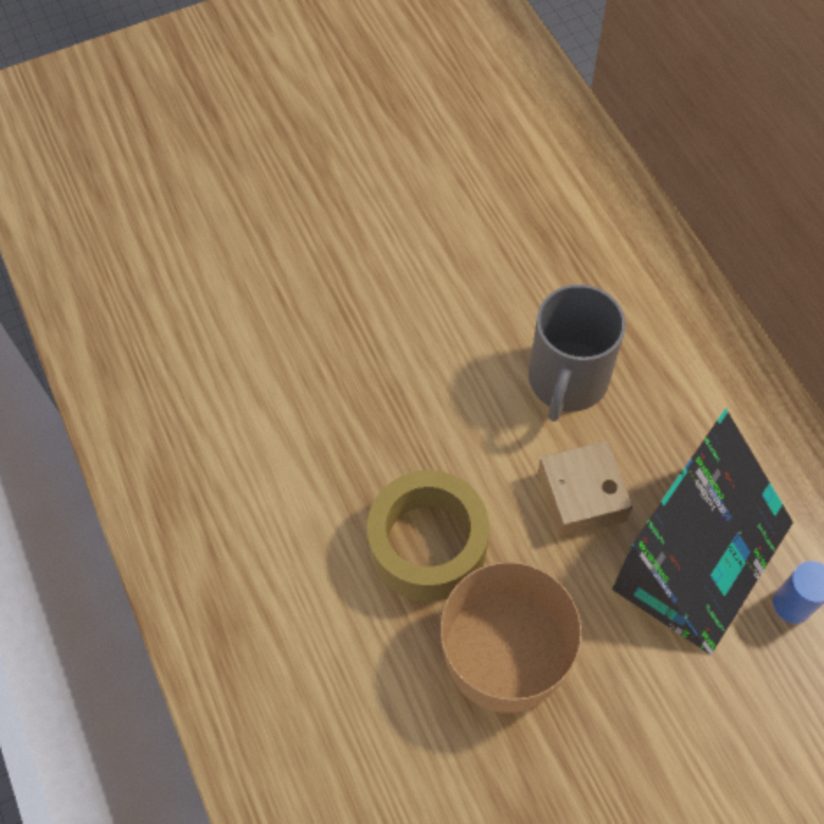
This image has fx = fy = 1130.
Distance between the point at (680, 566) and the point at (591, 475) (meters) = 0.124
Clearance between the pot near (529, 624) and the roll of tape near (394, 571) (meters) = 0.009
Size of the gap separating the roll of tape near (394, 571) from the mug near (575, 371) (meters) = 0.101
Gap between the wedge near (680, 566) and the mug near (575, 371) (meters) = 0.111
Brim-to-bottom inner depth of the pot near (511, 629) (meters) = 0.068
